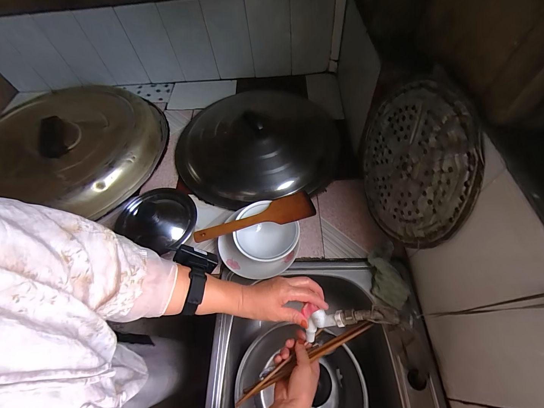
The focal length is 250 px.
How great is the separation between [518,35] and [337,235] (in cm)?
44.2

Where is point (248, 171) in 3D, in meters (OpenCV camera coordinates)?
(-0.063, -0.086, 0.667)

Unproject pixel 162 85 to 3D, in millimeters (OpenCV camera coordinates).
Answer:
(-429, -461, 993)

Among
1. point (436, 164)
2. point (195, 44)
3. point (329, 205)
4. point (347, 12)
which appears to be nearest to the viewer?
point (436, 164)

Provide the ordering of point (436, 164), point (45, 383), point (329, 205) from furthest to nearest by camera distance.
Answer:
point (329, 205) → point (436, 164) → point (45, 383)

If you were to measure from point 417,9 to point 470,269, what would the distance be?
56.9 cm

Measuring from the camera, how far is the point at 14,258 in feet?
0.703

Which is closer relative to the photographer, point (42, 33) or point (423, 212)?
point (423, 212)

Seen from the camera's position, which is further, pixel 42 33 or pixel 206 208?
pixel 42 33

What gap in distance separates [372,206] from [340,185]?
0.109 metres

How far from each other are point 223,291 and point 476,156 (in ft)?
1.390

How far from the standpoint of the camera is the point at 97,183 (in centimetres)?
66.6

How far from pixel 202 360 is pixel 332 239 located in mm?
852

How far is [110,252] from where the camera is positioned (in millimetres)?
315

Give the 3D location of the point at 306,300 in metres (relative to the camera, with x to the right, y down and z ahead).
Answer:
(0.055, 0.155, 0.411)

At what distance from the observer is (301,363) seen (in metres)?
0.438

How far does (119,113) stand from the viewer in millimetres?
837

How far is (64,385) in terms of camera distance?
220 mm

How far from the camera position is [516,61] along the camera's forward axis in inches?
12.42

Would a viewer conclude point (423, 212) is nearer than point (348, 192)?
Yes

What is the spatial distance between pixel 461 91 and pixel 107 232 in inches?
20.84

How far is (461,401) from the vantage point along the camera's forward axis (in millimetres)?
410

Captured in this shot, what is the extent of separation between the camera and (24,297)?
21.5cm
